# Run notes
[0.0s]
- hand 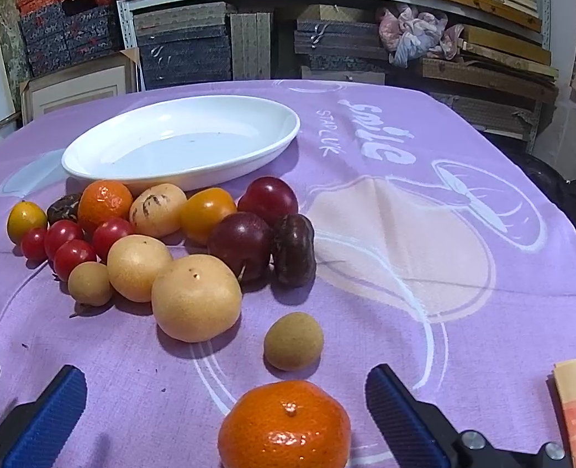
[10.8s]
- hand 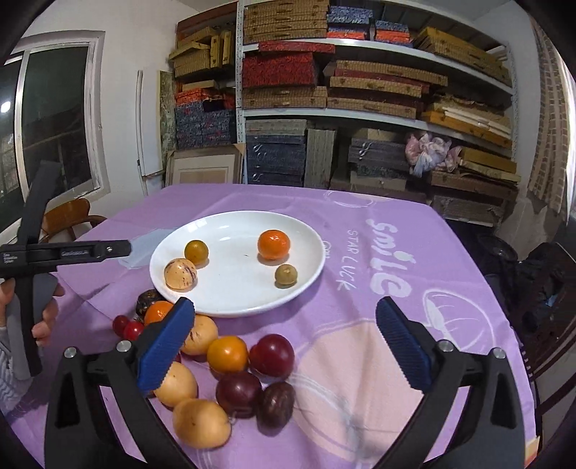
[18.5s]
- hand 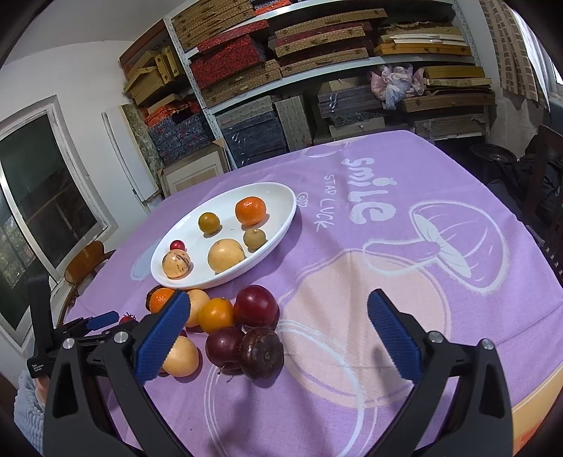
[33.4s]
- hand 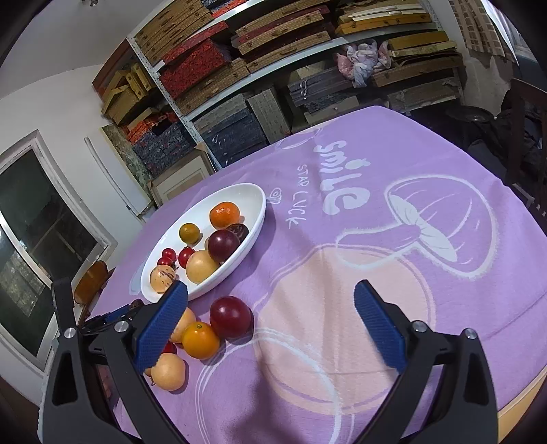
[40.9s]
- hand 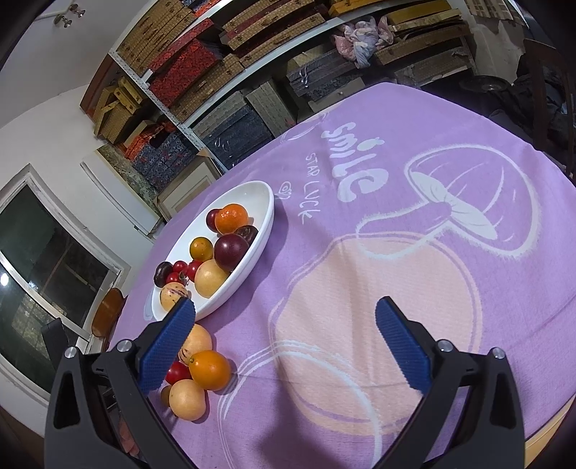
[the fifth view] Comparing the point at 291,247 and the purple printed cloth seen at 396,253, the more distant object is the point at 291,247.
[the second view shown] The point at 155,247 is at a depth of three hundred eighty-one millimetres.
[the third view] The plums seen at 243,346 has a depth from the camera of one hundred forty-two millimetres.
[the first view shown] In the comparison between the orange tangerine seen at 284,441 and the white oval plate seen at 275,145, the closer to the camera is the orange tangerine.
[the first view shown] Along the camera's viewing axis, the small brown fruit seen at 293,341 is one hundred forty-seven millimetres out.
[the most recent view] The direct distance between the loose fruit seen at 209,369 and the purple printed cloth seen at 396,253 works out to one hundred eighty millimetres.
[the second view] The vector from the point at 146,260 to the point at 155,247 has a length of forty-four millimetres.
